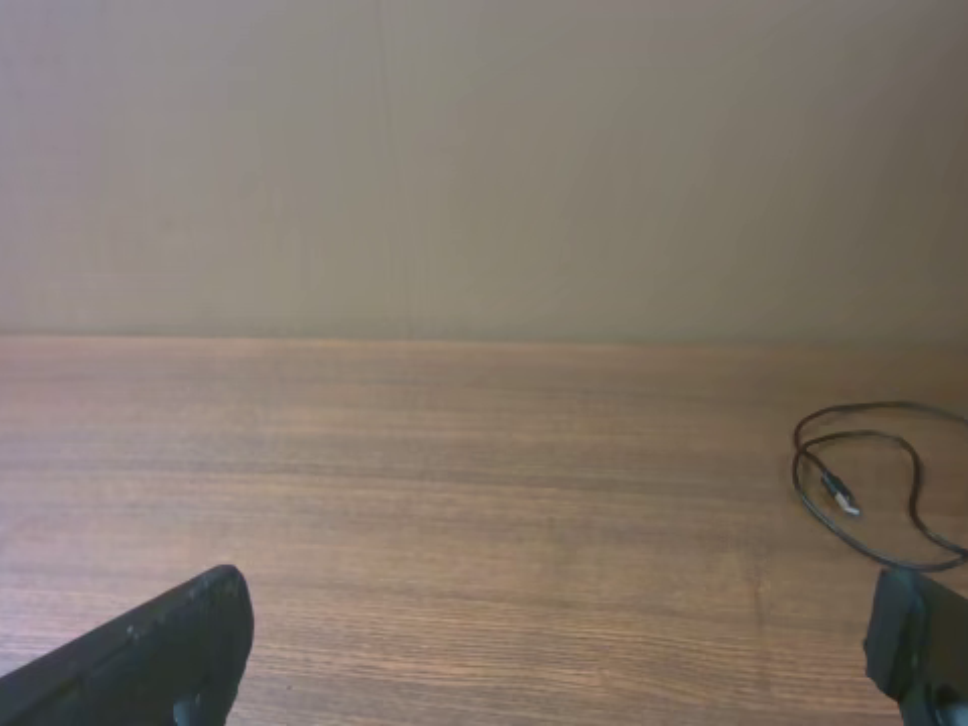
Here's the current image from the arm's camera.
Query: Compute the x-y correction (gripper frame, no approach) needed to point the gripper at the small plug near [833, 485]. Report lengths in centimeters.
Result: 16.8 cm right / 17.6 cm down
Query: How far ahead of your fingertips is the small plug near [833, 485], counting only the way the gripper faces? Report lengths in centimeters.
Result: approximately 27.8 cm
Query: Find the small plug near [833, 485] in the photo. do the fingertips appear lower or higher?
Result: lower
